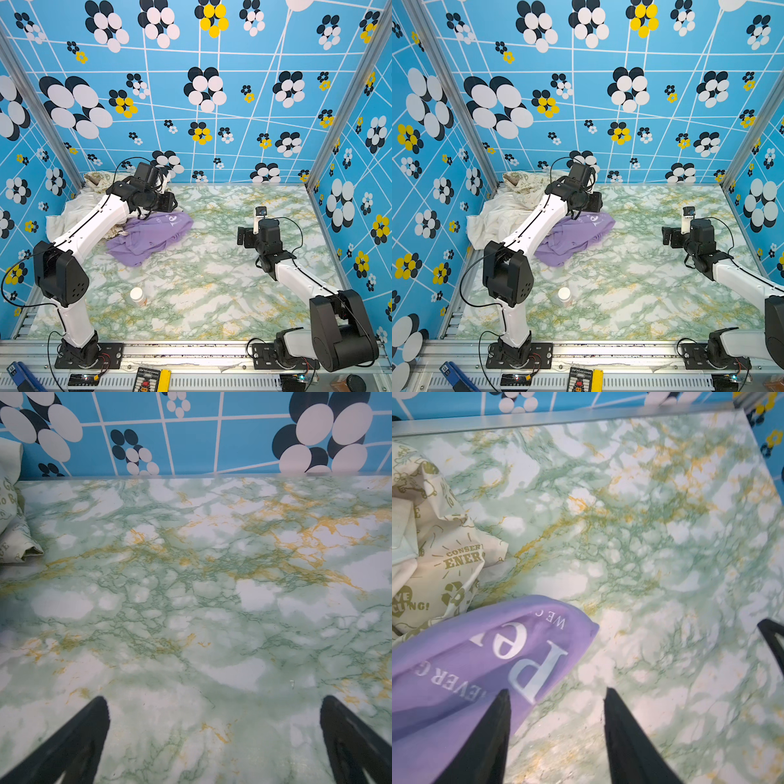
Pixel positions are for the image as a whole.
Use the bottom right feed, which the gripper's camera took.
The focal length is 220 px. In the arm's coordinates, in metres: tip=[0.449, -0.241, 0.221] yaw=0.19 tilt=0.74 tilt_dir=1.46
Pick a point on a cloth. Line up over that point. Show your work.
Cloth: at (432, 680)
Going straight down, the gripper lands at: (516, 658)
Gap right in the picture ~ -0.076 m
Gap up in the picture ~ -0.013 m
Picture right, in the arm's axes = (cos(yaw), sin(yaw)) = (cos(0.19), sin(0.19)) = (0.982, 0.189)
Picture up, in the arm's axes = (-sin(yaw), cos(yaw)) = (-0.189, 0.982)
Move = gap right * picture right + gap up * picture up = -0.076 * (0.982, 0.189) + (-0.013) * (-0.189, 0.982) = (-0.072, -0.027) m
Goal = tip + move = (0.449, -0.241) + (-0.072, -0.027) = (0.377, -0.268) m
Length of the move = sqrt((-0.072)**2 + (-0.027)**2) = 0.077 m
Lined up before moving (within 0.02 m)? 0.077 >= 0.02, so no
